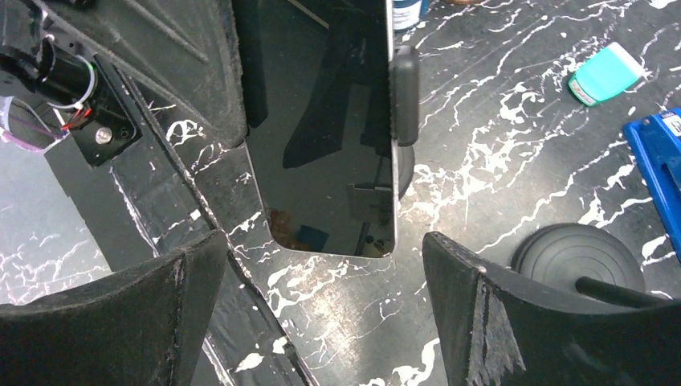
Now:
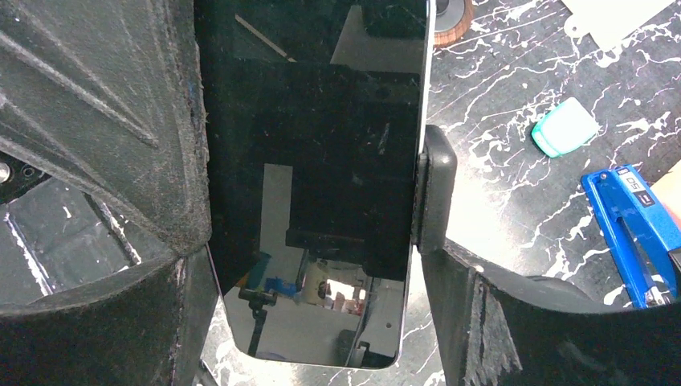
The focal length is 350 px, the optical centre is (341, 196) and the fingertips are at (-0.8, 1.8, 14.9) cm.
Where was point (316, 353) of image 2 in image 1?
[346, 244]
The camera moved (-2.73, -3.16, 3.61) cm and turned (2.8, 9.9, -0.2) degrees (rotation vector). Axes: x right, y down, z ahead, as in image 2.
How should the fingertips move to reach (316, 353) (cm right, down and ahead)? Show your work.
Match in image 1: (346, 244)
Lens distortion: small
Corrected for the turn = (346, 244) rotated by (-2.8, -9.9, 0.2) degrees = (285, 262)
Shift in y = 262 − 353 = -91 px
Pixels from centre = 262 − 196 = 66 px
Depth = (focal length × move down − pixels from centre × move ahead) / shift = (350 × (-3.16) − 66 × 3.61) / (-91) = (-1106 − 238.26) / (-91) = -1344.26 / (-91) = 14.8 cm
Right of the camera = (x − centre x) × depth / focal length = (316 − 341) × 14.8 / 350 = -1.1 cm
Down from the camera = (y − centre y) × depth / focal length = (353 − 196) × 14.8 / 350 = 6.6 cm
Offset = (right, down, depth) − fingertips = (-1.1, 6.6, 14.8) − (-0.8, 1.8, 14.9) = (-0.3, 4.8, -0.1) cm
If I closed now, would that point be between the fingertips? no
